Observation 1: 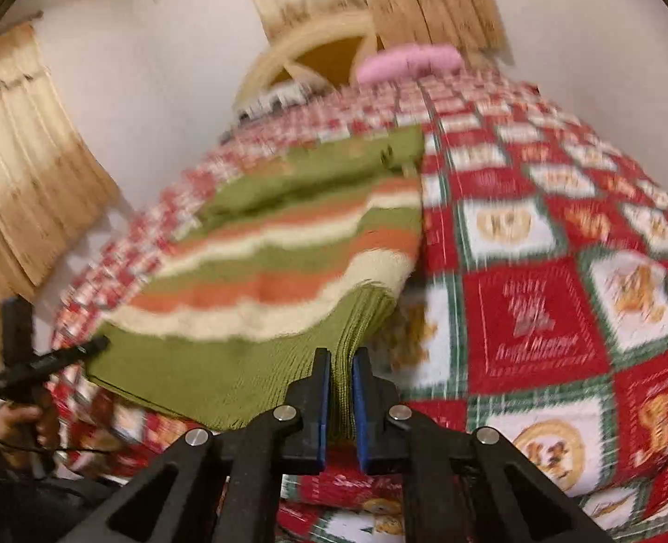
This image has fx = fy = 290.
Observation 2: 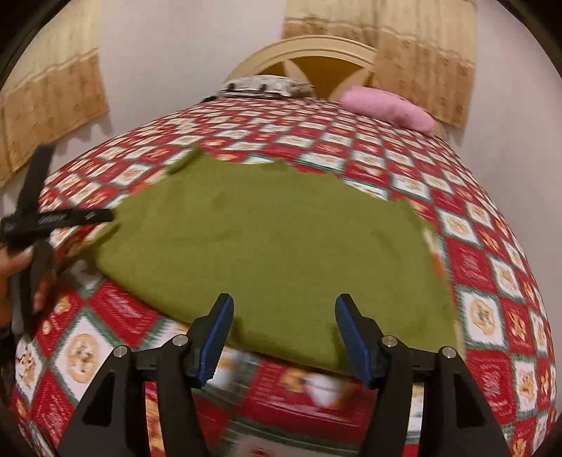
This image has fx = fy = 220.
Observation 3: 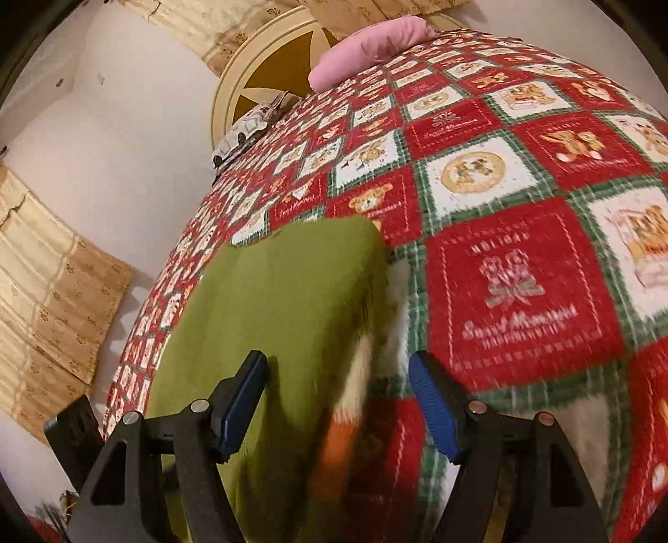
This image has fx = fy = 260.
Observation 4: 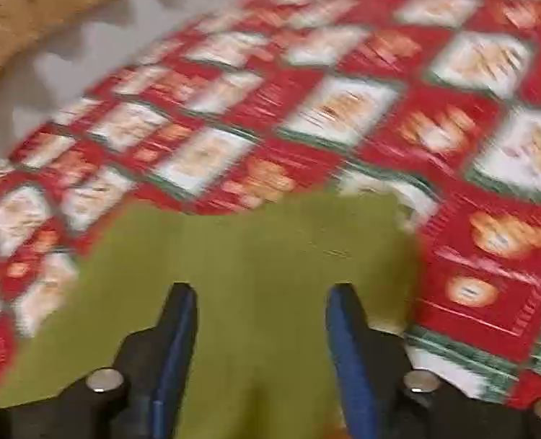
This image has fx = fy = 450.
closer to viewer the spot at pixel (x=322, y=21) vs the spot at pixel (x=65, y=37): The spot at pixel (x=322, y=21).
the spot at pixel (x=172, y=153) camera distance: 44.5 centimetres.
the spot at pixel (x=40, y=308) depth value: 33.4 centimetres.
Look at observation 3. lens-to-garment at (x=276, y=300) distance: 14.6 centimetres.
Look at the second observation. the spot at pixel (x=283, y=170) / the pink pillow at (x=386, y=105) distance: 95.5 centimetres.
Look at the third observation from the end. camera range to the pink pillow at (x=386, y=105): 87.4 centimetres.
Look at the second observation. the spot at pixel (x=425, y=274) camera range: 19.3 centimetres.
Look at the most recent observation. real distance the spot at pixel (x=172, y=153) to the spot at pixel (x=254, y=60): 18.1 centimetres.
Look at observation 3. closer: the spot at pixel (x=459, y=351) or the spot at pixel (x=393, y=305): The spot at pixel (x=459, y=351).
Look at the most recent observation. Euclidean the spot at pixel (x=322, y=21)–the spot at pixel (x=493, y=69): 27.8 centimetres.
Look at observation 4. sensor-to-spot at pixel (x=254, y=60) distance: 53.8 centimetres.
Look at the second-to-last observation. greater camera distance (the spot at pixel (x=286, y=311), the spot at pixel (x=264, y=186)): The spot at pixel (x=264, y=186).
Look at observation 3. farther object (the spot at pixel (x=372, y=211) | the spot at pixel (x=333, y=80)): The spot at pixel (x=333, y=80).
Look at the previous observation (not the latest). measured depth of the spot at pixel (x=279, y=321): 13.5 centimetres.
